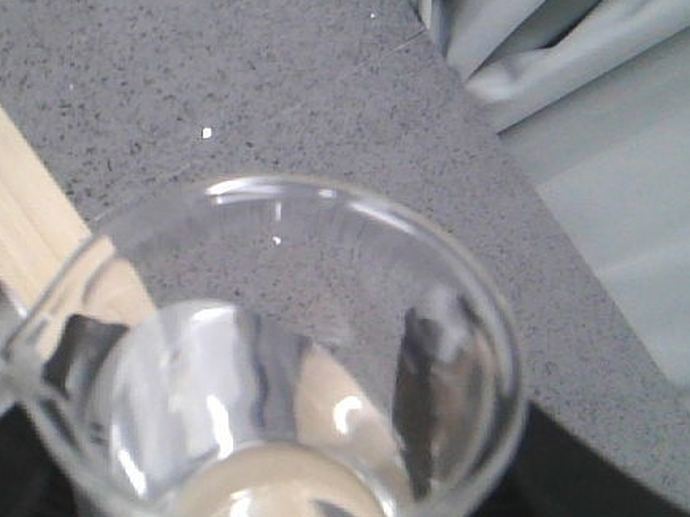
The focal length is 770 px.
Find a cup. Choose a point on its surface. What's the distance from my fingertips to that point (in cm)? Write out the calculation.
Where the fingertips would meet: at (278, 378), depth: about 11.7 cm
Cup: at (270, 370), depth: about 9.9 cm
Forward = object depth - fingertip depth = 9.9 - 11.7 = -1.8 cm
Right of the fingertips: about -0.1 cm
Down from the fingertips: about -0.6 cm
Straight-line distance = sqrt(forward^2 + right^2 + down^2) = sqrt((-1.8)^2 + (-0.1)^2 + (-0.6)^2) = 1.9 cm
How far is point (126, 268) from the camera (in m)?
0.096
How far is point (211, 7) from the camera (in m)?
0.394
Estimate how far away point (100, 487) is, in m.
0.075
